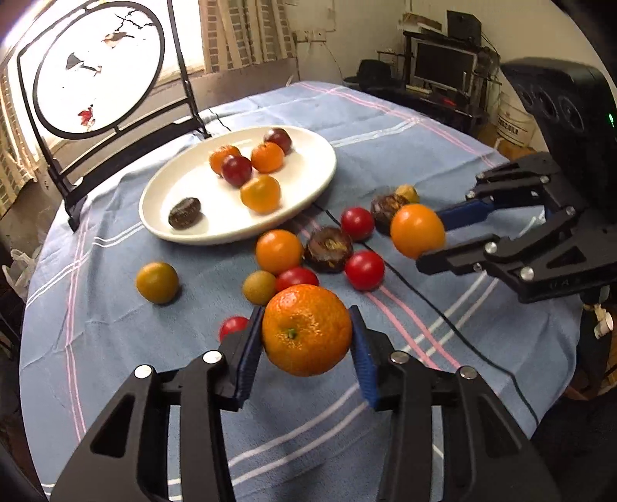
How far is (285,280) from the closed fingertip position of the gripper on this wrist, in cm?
4.4

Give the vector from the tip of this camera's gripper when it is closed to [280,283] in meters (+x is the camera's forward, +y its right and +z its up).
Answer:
(0.041, -0.017, 0.014)

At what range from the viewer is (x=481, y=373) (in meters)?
0.119

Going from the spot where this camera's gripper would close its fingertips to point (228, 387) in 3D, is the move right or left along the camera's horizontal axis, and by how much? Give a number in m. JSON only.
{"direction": "left", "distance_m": 0.024}

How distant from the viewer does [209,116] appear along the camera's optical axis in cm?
51.6

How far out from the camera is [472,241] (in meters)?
0.109

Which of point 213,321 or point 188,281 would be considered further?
point 188,281

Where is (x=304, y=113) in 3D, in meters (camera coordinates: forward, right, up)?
(0.469, -0.002, 0.318)

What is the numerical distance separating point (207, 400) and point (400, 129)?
47.6cm

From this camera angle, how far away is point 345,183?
27.3 cm

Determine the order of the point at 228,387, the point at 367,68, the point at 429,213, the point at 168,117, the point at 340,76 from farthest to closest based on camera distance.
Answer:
1. the point at 340,76
2. the point at 367,68
3. the point at 168,117
4. the point at 429,213
5. the point at 228,387

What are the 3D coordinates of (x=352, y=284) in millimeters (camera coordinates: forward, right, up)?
(178, 36, -23)

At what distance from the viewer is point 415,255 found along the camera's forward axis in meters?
0.136

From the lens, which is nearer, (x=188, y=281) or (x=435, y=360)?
(x=435, y=360)

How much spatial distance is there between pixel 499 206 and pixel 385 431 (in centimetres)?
17.1

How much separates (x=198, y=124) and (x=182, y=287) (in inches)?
15.43

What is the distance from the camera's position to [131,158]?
0.369m

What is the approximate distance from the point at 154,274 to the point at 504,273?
0.809ft

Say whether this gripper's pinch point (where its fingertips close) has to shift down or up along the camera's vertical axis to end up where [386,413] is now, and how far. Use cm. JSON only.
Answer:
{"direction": "down", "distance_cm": 6.5}

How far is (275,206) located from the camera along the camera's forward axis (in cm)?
23.9

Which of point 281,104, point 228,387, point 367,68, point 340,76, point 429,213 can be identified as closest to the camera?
point 228,387

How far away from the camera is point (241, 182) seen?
0.886ft

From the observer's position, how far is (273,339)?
0.316 ft

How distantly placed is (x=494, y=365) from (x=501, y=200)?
12.1cm

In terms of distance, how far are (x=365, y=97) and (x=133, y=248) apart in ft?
1.987

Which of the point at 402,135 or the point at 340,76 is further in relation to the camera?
the point at 340,76

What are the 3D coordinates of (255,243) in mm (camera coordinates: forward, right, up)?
(228, -48, 10)
